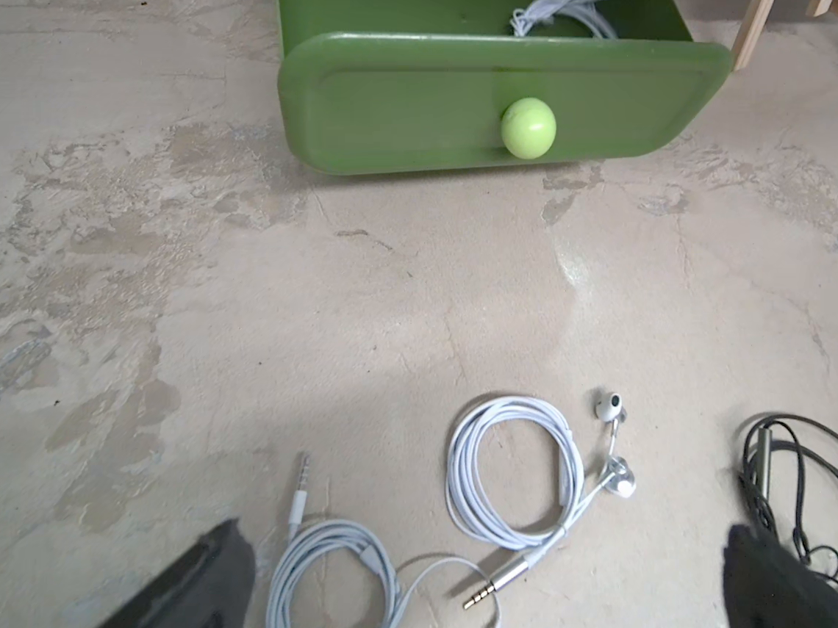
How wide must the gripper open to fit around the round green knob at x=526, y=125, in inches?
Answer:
0.9 in
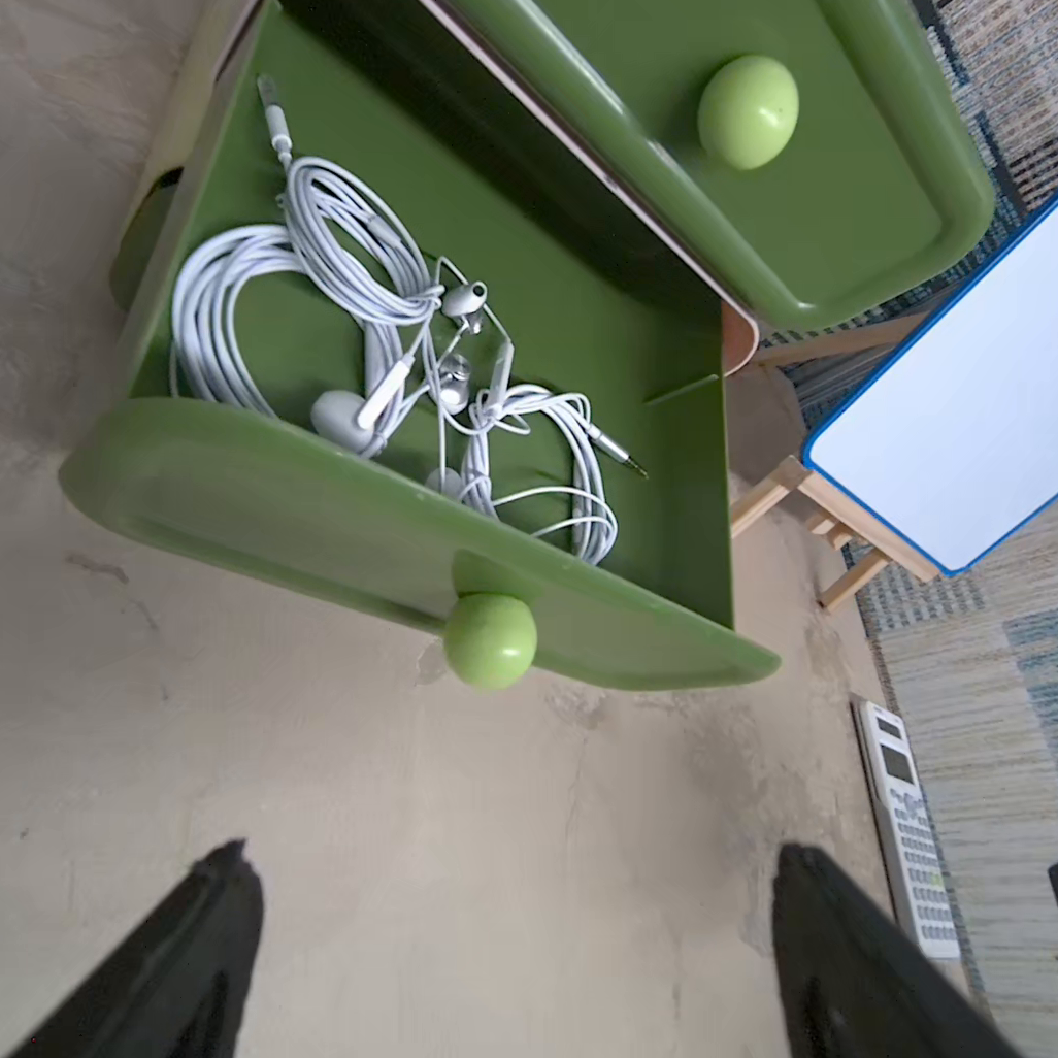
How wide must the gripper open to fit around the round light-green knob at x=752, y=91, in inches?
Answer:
0.9 in
